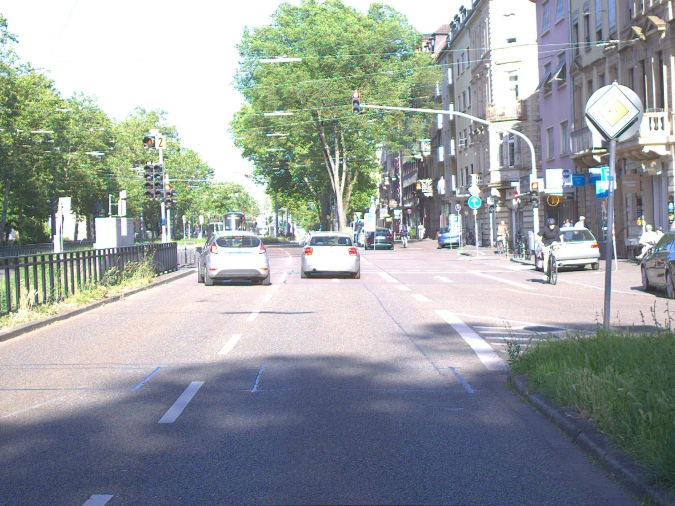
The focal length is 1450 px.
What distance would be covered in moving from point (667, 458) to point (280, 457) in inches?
100.0

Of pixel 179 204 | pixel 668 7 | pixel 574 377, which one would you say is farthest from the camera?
pixel 179 204

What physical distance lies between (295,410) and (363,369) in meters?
3.52

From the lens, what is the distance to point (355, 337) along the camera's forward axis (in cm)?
1920

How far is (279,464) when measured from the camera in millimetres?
9180

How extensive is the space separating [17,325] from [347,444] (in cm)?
1153

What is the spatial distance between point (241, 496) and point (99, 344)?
10537 millimetres

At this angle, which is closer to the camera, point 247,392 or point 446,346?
point 247,392

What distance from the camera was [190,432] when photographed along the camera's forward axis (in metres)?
10.6

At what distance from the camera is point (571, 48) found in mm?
66740

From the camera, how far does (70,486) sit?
8457 mm

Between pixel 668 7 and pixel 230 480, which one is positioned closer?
pixel 230 480

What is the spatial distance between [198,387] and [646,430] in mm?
5575

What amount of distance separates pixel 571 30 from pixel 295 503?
60.9m

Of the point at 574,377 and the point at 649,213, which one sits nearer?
the point at 574,377

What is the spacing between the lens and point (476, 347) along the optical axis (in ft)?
58.9

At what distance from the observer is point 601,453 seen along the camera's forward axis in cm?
937

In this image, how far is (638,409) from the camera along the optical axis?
31.4ft

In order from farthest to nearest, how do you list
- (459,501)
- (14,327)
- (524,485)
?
(14,327) > (524,485) > (459,501)

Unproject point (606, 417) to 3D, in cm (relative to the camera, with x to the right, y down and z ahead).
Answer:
(189, 115, 1015)

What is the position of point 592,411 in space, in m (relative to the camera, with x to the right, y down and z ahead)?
(1.89, 1.17, 10.72)

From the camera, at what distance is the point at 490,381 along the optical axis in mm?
14138

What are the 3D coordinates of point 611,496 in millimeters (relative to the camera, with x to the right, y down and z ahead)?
(1544, 1366, 8149)
